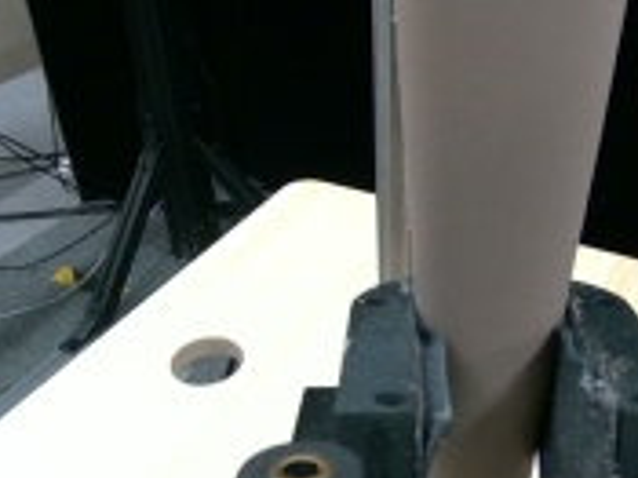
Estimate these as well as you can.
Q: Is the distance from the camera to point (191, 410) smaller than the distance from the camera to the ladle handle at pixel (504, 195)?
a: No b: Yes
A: a: No
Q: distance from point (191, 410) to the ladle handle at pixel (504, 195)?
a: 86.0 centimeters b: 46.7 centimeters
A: b: 46.7 centimeters
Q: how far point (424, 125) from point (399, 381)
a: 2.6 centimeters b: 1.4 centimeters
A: a: 2.6 centimeters
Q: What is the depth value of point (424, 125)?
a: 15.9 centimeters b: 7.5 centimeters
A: b: 7.5 centimeters
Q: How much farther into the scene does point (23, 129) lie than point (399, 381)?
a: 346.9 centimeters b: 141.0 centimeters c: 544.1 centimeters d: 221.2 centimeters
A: d: 221.2 centimeters
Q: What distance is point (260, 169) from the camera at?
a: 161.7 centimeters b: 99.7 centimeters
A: a: 161.7 centimeters
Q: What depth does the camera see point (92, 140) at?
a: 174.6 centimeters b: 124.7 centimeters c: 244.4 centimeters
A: a: 174.6 centimeters
